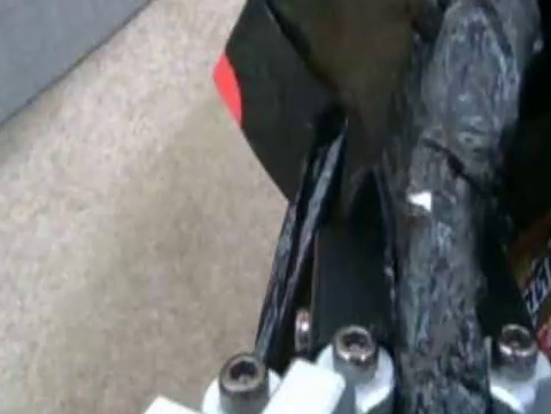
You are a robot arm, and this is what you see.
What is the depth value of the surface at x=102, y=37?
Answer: About 0.549 m.
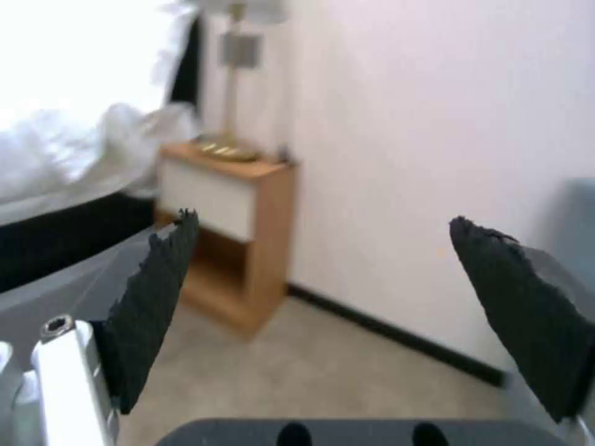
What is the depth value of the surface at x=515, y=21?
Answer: About 0.862 m.
